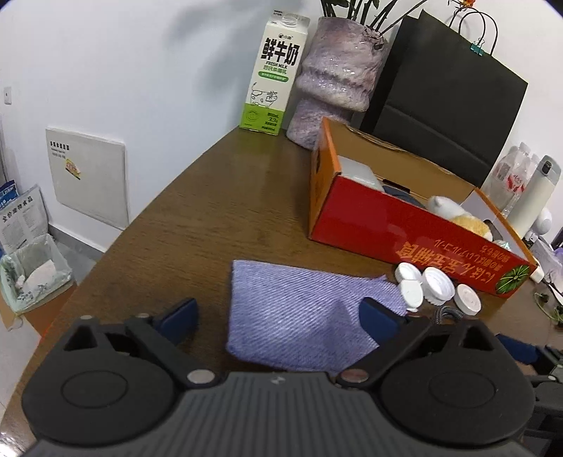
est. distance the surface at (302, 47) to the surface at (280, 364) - 0.442 meters
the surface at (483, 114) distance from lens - 0.328 meters
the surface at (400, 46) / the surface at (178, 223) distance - 0.441 meters
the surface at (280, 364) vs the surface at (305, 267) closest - the surface at (280, 364)
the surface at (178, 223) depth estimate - 0.218 meters
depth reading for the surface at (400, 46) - 0.326 meters
